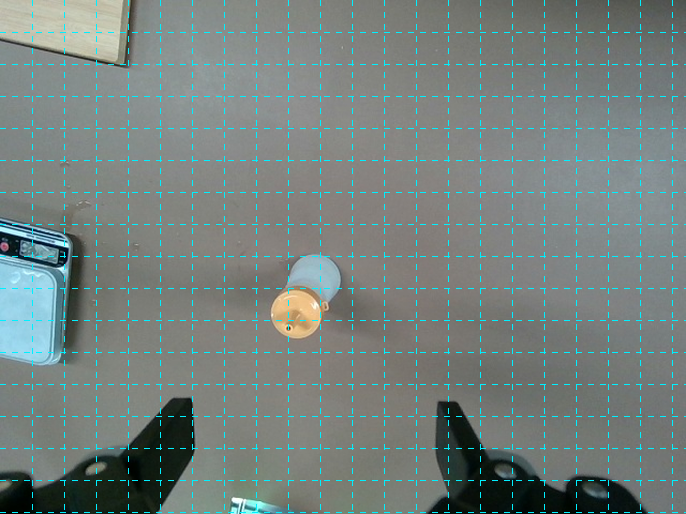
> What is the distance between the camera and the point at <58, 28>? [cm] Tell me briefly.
Estimated at 53.5 cm.
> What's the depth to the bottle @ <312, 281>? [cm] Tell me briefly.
Close to 48.2 cm.
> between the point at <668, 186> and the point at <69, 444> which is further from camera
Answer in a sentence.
That's the point at <69, 444>.
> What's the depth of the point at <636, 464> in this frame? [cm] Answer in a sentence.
It's about 60.8 cm away.
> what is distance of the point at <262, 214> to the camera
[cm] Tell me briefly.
57.1 cm.
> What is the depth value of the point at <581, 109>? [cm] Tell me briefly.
Somewhere near 52.0 cm.
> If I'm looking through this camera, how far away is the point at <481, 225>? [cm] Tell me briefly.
Estimated at 55.5 cm.
